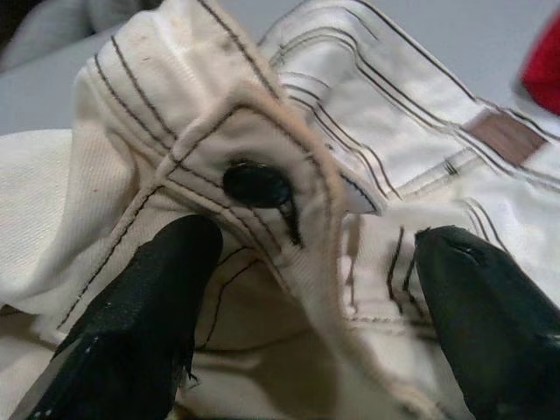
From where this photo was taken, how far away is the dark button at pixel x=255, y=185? Depth: 0.079 m.
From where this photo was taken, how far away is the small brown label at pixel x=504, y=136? Depth: 0.193 m.
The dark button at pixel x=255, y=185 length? Around 0.015 m, longest side.
